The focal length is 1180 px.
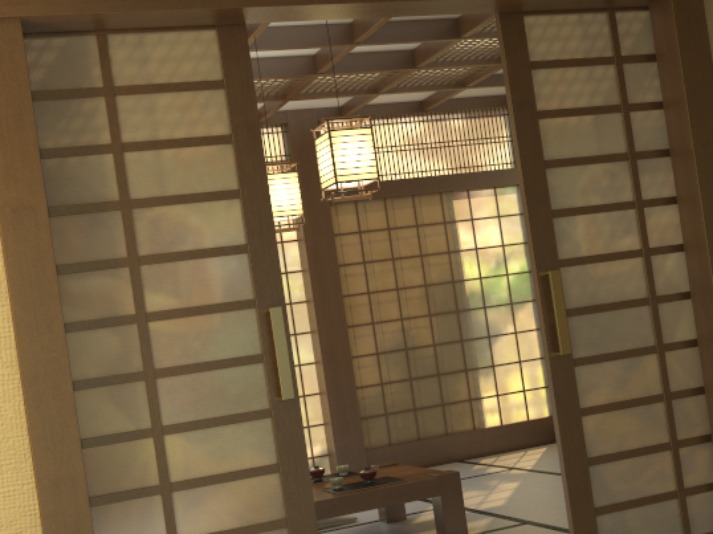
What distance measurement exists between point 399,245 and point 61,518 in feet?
21.3

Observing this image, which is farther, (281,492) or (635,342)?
(635,342)

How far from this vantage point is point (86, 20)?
361 centimetres

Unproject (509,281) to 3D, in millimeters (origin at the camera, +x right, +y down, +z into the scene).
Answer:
(1305, 127, 10017)

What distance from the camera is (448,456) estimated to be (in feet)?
31.5

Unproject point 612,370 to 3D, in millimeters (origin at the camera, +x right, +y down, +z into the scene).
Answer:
(934, 377, 4262)

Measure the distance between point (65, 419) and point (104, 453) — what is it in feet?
0.83

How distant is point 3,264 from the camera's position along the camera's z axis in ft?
11.3

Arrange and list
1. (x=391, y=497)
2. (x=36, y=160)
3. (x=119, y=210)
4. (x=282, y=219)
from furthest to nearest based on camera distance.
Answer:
(x=282, y=219), (x=391, y=497), (x=119, y=210), (x=36, y=160)

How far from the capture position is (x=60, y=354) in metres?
3.43

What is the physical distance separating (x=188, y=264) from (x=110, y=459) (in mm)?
661

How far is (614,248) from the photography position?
432 cm

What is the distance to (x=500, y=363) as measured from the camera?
9.91m

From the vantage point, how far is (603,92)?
4.37 meters

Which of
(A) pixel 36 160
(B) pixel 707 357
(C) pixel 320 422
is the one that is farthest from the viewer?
(C) pixel 320 422

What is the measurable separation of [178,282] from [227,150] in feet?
1.53

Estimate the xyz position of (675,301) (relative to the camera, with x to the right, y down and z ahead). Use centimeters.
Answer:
(119, 13, 438)

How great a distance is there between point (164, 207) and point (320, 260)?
5.61 metres

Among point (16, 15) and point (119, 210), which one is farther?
point (119, 210)

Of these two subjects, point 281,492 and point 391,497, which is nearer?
point 281,492

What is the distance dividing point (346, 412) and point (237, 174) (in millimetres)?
5651

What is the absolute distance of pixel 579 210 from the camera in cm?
427

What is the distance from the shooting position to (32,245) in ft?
11.3
